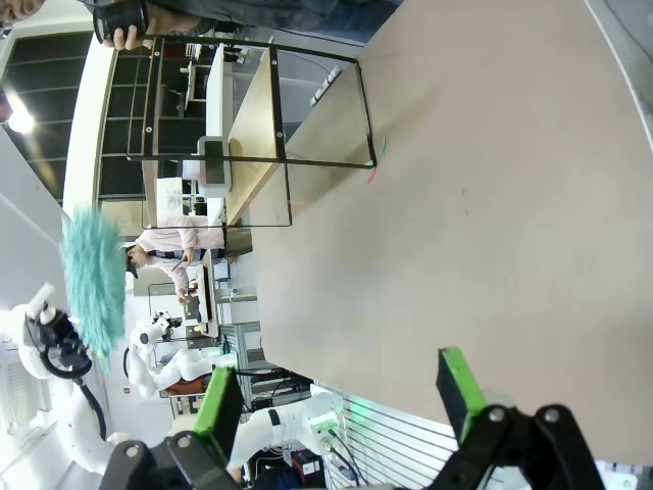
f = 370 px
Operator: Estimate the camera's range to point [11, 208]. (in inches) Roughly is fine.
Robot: 87 in.
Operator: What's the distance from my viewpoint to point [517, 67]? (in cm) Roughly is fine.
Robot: 30 cm.
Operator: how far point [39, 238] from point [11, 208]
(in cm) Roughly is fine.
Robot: 72 cm.
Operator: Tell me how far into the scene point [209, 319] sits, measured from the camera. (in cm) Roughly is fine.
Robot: 231 cm.
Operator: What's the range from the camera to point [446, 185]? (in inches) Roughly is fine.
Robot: 17 in.
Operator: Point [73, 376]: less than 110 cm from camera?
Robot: Yes.
